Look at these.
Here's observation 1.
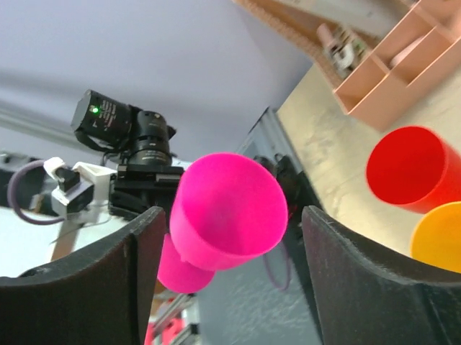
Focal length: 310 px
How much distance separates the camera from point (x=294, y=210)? 65.3 cm
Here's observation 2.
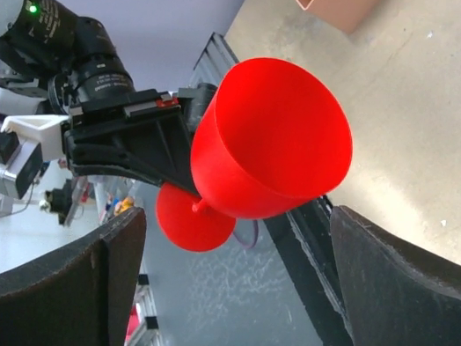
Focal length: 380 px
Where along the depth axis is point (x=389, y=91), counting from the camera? 45.7 cm
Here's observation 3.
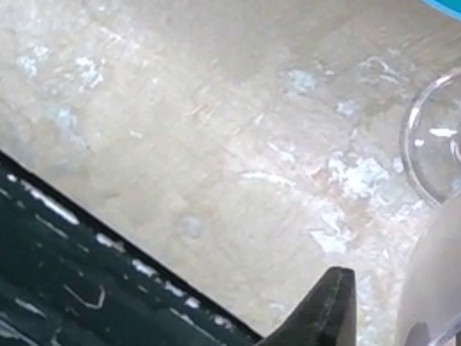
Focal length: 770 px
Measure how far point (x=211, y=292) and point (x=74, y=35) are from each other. 12.1 cm
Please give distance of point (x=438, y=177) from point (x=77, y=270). 16.4 cm
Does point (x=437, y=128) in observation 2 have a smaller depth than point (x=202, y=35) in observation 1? yes
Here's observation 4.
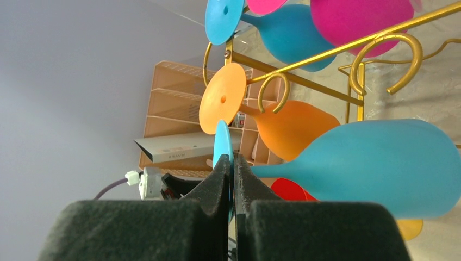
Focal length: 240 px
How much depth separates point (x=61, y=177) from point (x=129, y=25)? 9.7 cm
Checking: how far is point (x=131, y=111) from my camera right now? 73.5 cm
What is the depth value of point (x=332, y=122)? 29.8 cm
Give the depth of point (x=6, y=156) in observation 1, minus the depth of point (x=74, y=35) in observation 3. 74.9 cm
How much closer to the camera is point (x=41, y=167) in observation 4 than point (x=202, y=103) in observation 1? 22.0 cm
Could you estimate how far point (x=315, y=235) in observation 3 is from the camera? 33.2 cm
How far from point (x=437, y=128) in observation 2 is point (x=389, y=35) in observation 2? 14.3 cm
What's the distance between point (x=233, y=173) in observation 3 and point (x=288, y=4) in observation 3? 7.5 cm
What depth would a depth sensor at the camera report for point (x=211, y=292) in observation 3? 35.0 cm
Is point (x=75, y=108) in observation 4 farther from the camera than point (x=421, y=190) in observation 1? yes
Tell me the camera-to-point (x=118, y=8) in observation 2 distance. 72.9 cm
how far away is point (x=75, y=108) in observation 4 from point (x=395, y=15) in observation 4 73.9 cm
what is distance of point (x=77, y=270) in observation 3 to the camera 35.9 cm
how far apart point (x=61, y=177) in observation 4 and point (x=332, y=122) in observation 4 69.7 cm
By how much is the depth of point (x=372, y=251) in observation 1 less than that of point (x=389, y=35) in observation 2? 38.0 cm
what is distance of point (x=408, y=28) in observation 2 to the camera 44.6 cm
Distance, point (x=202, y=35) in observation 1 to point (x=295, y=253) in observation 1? 52.1 cm
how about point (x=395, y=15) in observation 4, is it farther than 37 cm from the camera no
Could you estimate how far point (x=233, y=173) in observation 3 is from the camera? 33.4 cm
